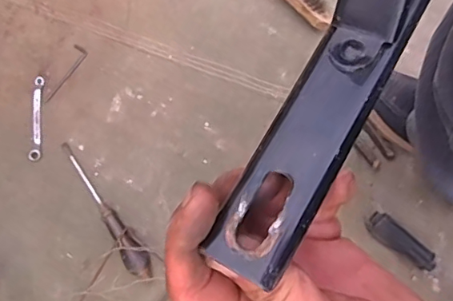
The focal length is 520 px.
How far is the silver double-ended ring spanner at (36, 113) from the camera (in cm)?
82.5
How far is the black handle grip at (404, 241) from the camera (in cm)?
73.9
